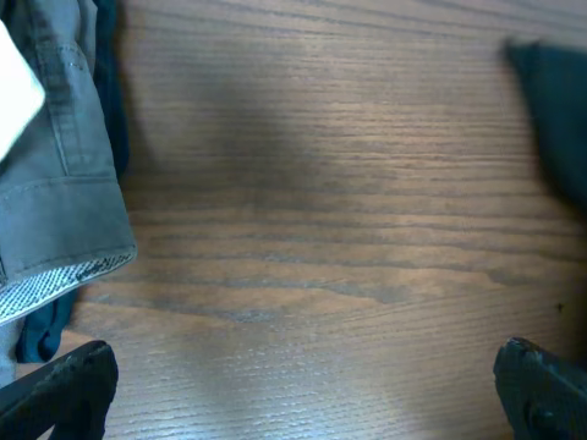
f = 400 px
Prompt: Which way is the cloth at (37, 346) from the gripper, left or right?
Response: Left

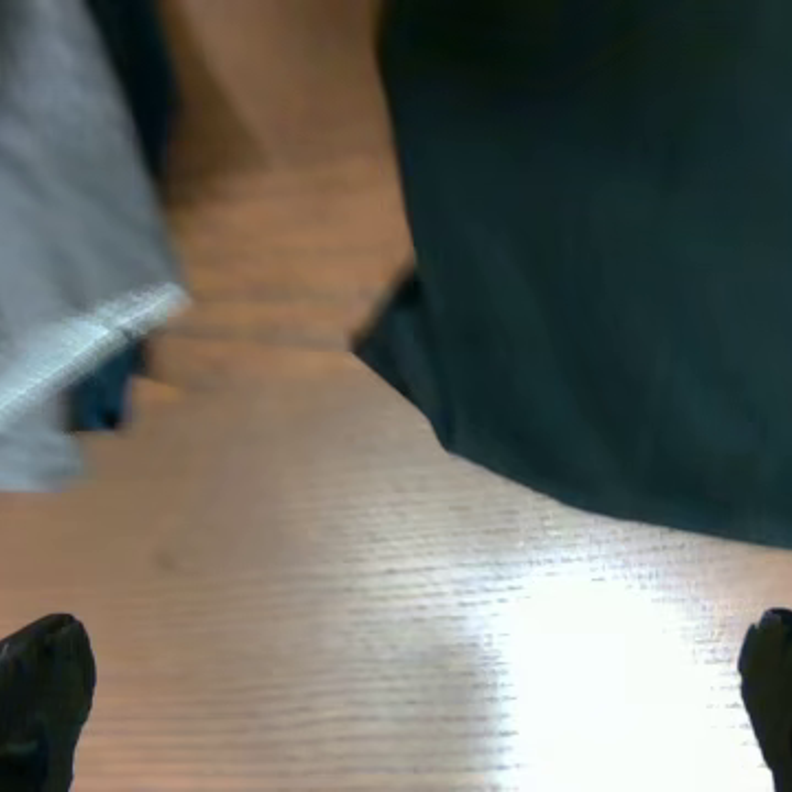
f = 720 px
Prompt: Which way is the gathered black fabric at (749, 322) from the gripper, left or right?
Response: Right

